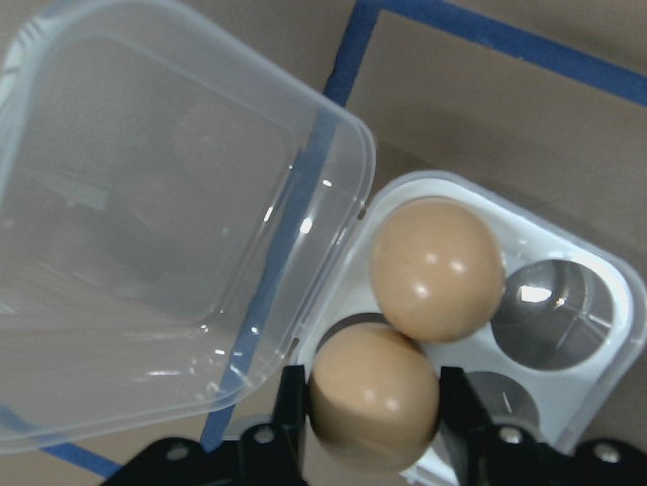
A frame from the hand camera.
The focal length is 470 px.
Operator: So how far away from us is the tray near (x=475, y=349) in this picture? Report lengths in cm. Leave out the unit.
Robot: 17
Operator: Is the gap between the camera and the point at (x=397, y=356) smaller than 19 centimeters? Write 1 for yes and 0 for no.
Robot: 1
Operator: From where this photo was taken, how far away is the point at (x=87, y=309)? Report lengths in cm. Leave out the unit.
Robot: 19
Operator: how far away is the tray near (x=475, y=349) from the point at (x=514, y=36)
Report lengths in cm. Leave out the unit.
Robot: 12
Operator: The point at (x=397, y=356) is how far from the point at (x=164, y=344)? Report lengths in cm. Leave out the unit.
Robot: 11
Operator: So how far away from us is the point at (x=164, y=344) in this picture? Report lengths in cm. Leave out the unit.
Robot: 20
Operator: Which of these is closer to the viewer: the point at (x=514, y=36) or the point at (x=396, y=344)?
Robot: point at (x=396, y=344)
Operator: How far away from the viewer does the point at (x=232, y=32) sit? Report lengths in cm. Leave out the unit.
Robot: 19
